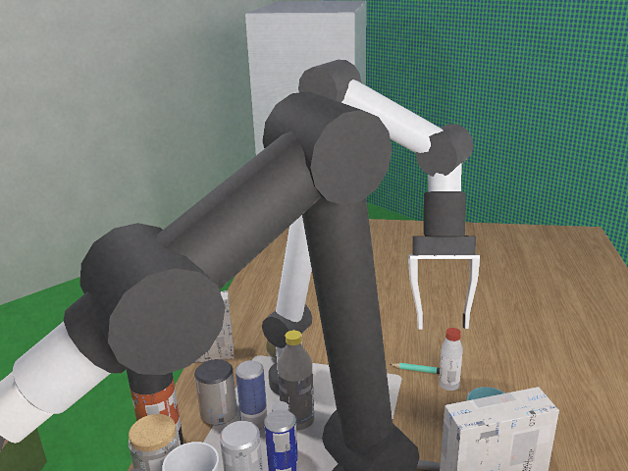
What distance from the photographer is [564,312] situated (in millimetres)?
1516

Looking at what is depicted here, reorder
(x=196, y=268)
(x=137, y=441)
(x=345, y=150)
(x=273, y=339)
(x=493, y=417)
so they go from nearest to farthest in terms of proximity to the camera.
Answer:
(x=196, y=268) < (x=345, y=150) < (x=493, y=417) < (x=137, y=441) < (x=273, y=339)

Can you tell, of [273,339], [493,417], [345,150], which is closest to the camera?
[345,150]

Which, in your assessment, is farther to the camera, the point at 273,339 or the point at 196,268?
the point at 273,339

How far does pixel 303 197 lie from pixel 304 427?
666mm

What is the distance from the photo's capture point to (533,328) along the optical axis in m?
1.459

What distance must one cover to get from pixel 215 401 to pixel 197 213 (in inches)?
25.88

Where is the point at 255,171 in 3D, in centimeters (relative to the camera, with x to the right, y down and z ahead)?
(-6.2, -6.8, 64.2)

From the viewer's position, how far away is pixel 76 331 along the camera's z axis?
0.567 meters

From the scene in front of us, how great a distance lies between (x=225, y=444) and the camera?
0.987 metres

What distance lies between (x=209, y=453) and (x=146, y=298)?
57.2 cm

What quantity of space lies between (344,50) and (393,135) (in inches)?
55.67

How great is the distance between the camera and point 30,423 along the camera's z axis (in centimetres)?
59.2

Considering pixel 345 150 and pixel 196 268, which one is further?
pixel 345 150

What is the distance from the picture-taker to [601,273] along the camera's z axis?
1.689m

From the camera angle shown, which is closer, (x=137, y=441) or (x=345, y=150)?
(x=345, y=150)

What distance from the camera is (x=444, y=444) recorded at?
952 millimetres

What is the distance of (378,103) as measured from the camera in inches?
37.77

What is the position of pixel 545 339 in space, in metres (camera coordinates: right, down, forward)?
(0.548, 0.245, 1.417)

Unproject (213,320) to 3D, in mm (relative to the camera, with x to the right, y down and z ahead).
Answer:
(-96, 81, 578)

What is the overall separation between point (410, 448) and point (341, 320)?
0.279 meters

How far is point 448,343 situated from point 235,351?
498 mm

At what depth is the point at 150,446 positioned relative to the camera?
98.8 centimetres
